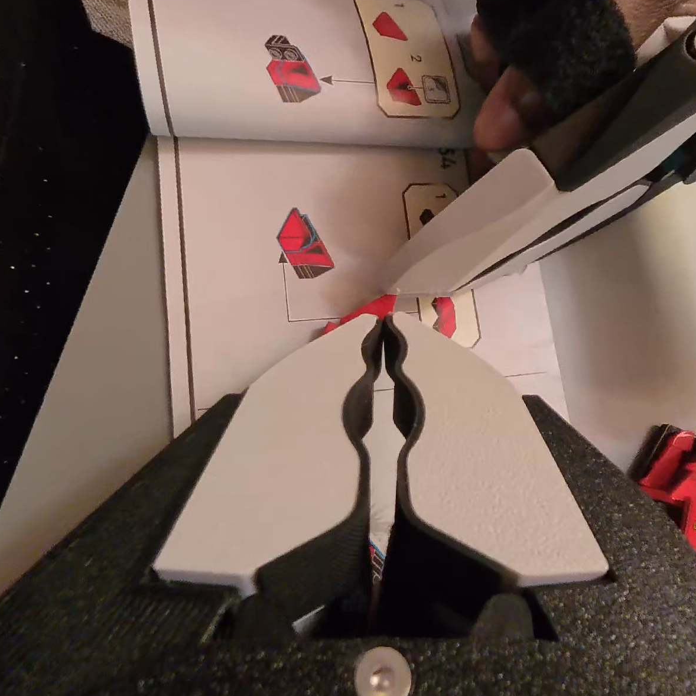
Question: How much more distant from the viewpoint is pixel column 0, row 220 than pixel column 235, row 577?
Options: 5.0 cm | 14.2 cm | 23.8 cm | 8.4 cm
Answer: 8.4 cm

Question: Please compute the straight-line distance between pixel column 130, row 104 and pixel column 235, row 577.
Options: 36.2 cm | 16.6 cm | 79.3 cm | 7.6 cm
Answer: 16.6 cm

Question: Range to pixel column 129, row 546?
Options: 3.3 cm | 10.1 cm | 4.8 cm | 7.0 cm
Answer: 7.0 cm

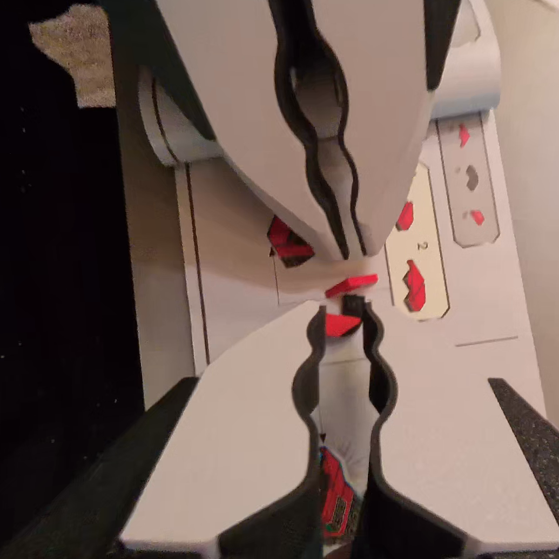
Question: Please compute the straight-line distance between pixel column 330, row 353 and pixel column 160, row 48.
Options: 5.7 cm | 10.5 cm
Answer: 10.5 cm

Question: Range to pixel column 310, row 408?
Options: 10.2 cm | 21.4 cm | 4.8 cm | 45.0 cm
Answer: 10.2 cm

